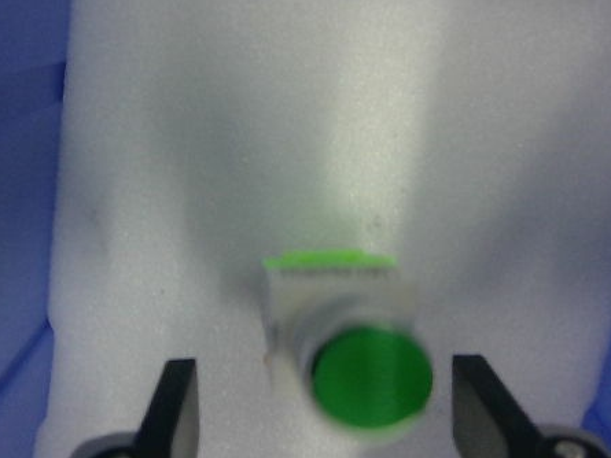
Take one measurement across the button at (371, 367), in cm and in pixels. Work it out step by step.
Real size ~ 2.8 cm
Edges: (371, 325), (371, 429)
Size in the image = 429 - 325 = 104 px
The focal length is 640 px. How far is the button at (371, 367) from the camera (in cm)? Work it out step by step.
Distance = focal length * real size / size in the image = 640 * 2.8 / 104 = 17.2 cm
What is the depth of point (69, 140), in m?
0.208
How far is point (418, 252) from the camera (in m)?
0.215
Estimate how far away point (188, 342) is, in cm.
22.3
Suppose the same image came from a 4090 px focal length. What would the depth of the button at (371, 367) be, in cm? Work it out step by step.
Distance = focal length * real size / size in the image = 4090 * 2.8 / 104 = 110.1 cm
